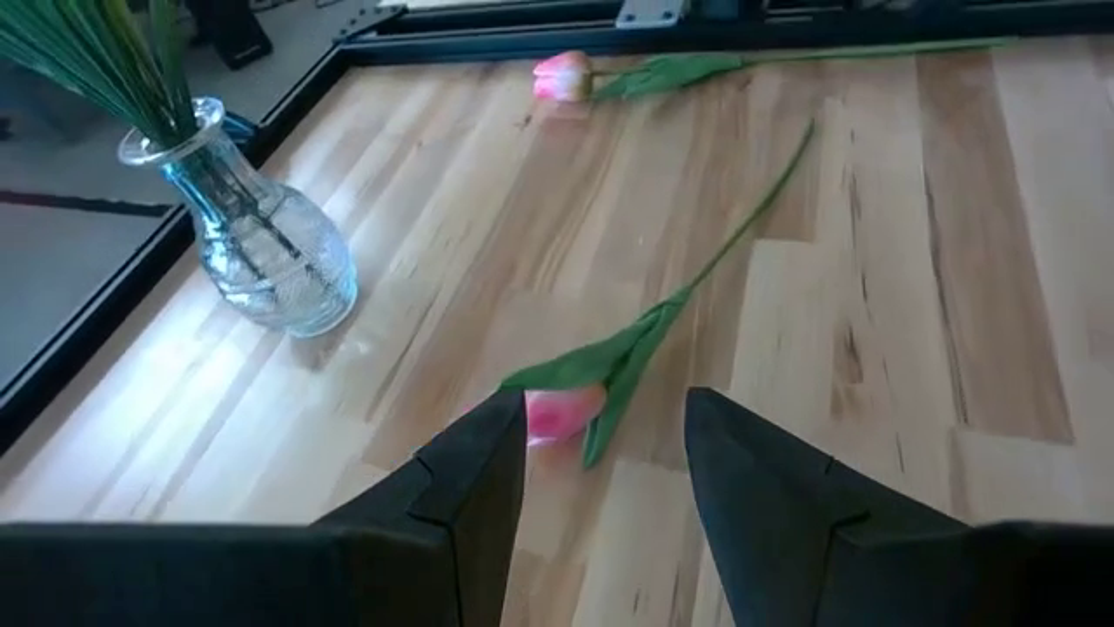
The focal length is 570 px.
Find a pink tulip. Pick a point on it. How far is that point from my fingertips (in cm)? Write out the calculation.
Where the fingertips would meet: pixel (613, 417), depth ≈ 11.0 cm
Pink tulip: pixel (561, 415), depth ≈ 24.8 cm
Forward = object depth − fingertip depth = 24.8 − 11.0 = 13.8 cm
Right of the fingertips ≈ -1.0 cm
Down from the fingertips ≈ 2.3 cm
Straight-line distance = √(forward² + right² + down²) = √(13.8² + (-1.0)² + 2.3²) = 14.0 cm
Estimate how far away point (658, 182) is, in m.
0.365
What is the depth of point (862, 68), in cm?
39.2
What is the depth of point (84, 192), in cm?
245.1
